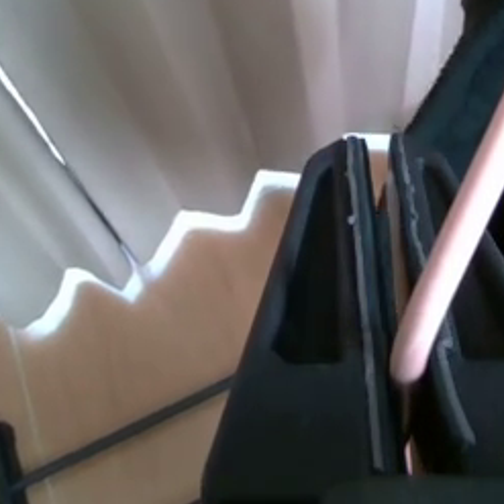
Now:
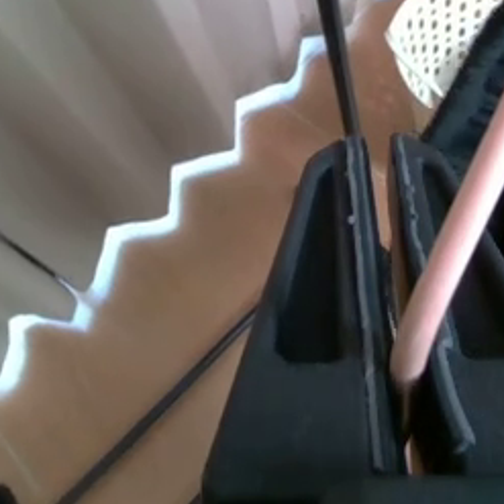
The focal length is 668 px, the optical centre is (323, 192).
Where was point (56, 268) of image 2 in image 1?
[122, 235]
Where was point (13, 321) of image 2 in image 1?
[69, 271]
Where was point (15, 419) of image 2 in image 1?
[41, 366]
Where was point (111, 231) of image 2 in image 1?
[181, 215]
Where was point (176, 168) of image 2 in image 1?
[261, 173]
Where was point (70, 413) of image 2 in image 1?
[91, 376]
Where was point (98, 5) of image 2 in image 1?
[242, 6]
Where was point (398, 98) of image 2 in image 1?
hidden
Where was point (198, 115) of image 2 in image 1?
[303, 133]
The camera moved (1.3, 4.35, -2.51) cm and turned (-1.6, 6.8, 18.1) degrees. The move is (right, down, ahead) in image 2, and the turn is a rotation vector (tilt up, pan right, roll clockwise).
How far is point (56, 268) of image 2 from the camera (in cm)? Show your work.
In image 1: (122, 235)
Lens distortion: small
Corrected for the turn = (122, 235) rotated by (1.6, -6.8, -18.1) degrees = (56, 293)
Shift in y = 293 - 268 = 25 px
Pixels from centre = 293 - 192 = 101 px
Depth = (focal length * move down - pixels from centre * move ahead) / shift = (668 * 4.35 - 101 * (-2.51)) / 25 = (2905.8 - (-253.51)) / 25 = 3159.31 / 25 = 126.4 cm
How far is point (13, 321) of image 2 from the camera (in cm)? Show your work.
In image 1: (69, 271)
Lens distortion: small
Corrected for the turn = (69, 271) rotated by (1.6, -6.8, -18.1) degrees = (13, 347)
Shift in y = 347 - 321 = 26 px
Pixels from centre = 347 - 192 = 155 px
Depth = (focal length * move down - pixels from centre * move ahead) / shift = (668 * 4.35 - 155 * (-2.51)) / 26 = (2905.8 - (-389.05)) / 26 = 3294.85 / 26 = 126.7 cm
